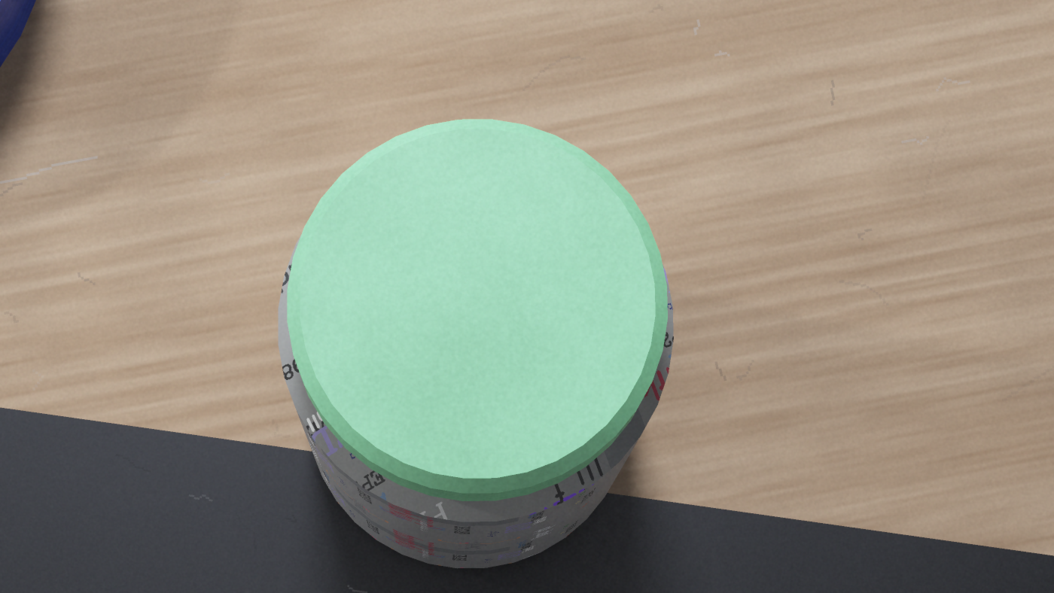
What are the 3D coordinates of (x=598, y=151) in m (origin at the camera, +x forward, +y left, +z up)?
(0.514, -0.014, 0.028)

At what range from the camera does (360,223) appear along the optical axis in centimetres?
39.0

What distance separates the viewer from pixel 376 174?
0.392 meters

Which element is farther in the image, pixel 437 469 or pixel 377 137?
pixel 377 137

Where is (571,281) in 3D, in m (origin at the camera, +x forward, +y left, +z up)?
(0.390, -0.007, 0.002)

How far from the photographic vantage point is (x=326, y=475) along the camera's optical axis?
45.9 centimetres

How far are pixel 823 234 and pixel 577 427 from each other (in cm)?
14.0

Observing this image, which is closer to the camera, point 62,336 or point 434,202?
point 434,202

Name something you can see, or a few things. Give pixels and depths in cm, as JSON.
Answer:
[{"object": "jar", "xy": [474, 339], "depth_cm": 38.8}]

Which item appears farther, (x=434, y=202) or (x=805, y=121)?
(x=805, y=121)

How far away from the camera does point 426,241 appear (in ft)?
1.281

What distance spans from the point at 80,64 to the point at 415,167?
143mm

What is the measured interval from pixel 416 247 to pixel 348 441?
0.031 meters

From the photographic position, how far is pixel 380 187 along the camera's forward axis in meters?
0.392

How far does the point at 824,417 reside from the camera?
50.6cm

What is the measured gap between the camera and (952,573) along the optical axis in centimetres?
50.1

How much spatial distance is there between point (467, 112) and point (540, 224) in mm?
127

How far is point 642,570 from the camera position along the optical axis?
19.66 inches
